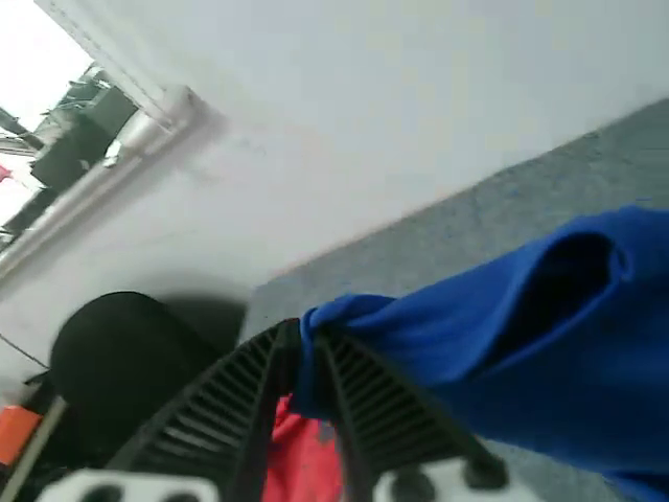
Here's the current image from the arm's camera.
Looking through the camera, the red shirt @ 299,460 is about 408 millimeters away.
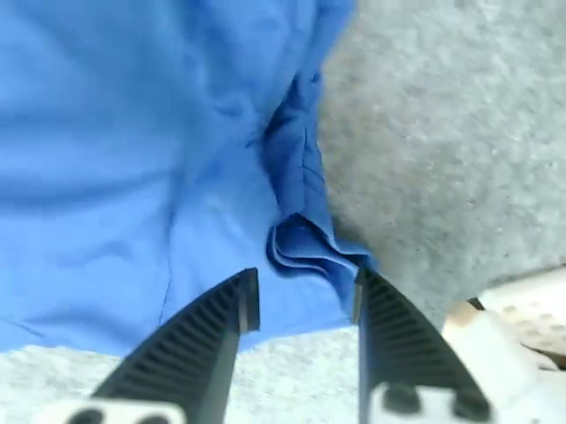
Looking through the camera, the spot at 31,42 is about 163 millimeters away.
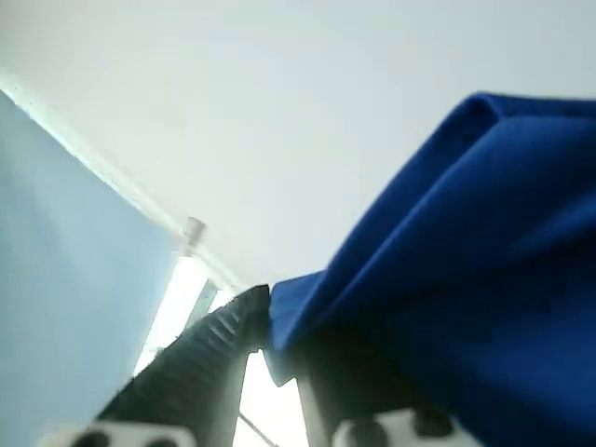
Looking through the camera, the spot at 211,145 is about 700 millimeters away.
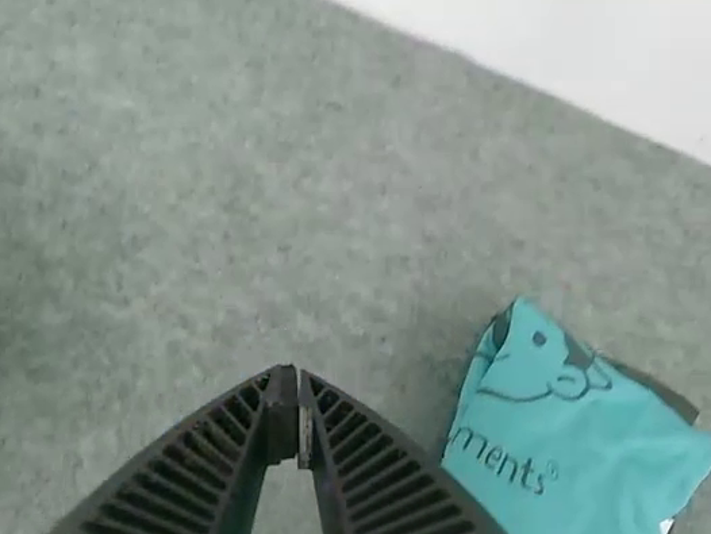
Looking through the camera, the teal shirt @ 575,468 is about 351 millimeters away.
